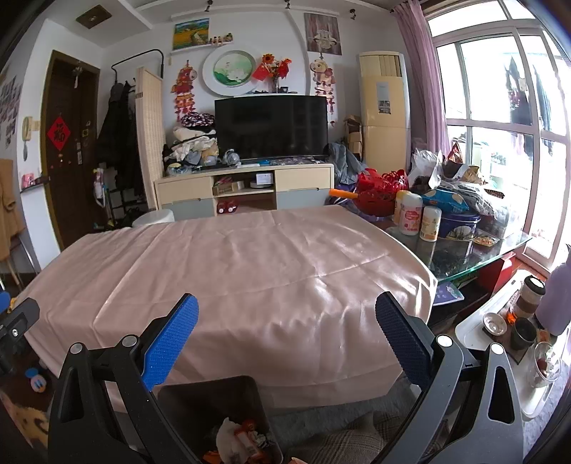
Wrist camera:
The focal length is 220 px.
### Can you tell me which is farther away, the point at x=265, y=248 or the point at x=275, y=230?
The point at x=275, y=230

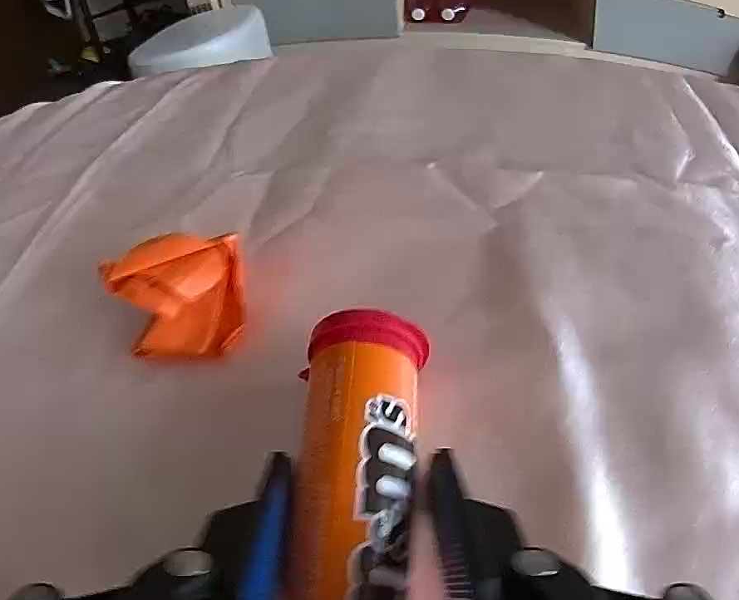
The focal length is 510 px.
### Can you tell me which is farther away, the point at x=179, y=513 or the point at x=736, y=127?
The point at x=736, y=127

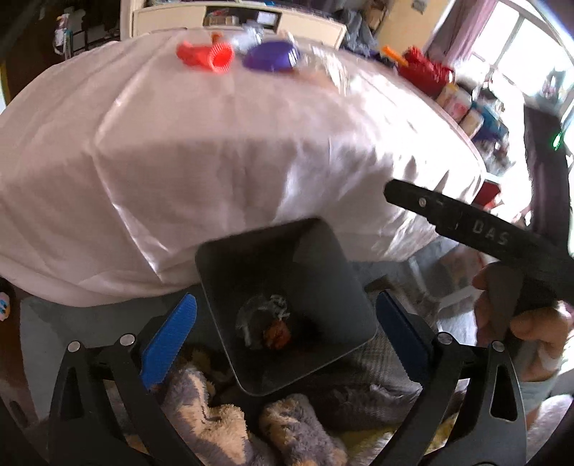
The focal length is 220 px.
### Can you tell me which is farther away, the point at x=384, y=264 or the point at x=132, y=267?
The point at x=384, y=264

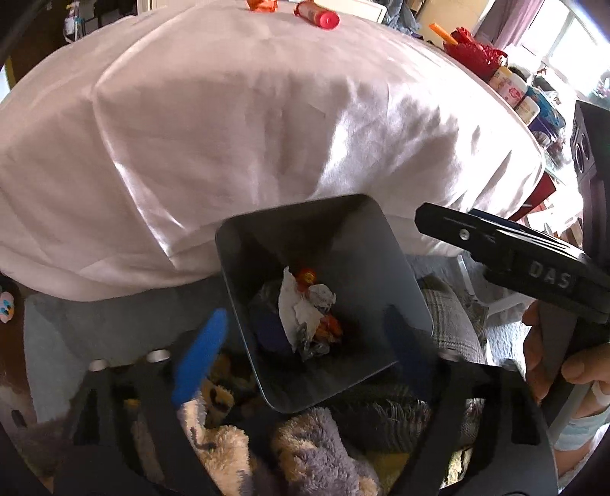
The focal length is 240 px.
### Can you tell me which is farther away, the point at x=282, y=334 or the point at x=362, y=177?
The point at x=282, y=334

